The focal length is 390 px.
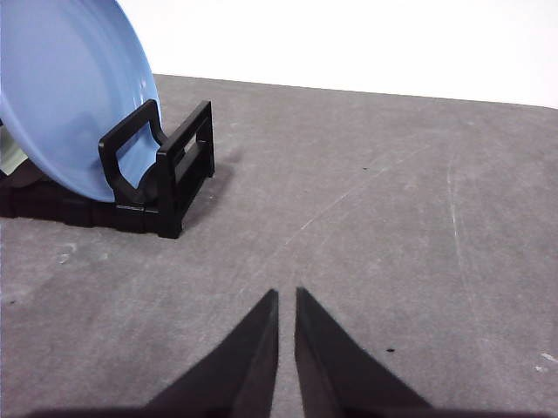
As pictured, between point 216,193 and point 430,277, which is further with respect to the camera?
point 216,193

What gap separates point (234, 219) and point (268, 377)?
0.853 ft

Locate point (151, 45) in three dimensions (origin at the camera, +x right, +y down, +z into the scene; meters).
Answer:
(-0.233, -0.281, 0.683)

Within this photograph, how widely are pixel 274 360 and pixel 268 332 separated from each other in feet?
0.057

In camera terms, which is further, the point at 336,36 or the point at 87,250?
the point at 336,36

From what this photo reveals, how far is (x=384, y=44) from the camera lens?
25.50 inches

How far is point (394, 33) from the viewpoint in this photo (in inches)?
25.08

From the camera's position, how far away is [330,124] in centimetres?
55.7

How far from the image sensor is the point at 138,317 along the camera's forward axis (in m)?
0.256

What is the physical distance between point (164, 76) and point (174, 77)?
0.021 meters

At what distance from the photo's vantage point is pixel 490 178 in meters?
0.452

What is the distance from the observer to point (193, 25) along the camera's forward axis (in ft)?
2.159

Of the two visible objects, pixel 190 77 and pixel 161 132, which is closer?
pixel 161 132

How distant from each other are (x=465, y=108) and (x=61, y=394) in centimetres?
66.5

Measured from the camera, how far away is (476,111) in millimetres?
646

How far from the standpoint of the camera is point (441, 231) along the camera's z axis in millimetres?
357

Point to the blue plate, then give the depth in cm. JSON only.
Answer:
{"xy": [69, 97], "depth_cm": 32.5}

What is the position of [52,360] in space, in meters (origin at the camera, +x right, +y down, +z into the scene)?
(-0.134, 0.088, 0.227)
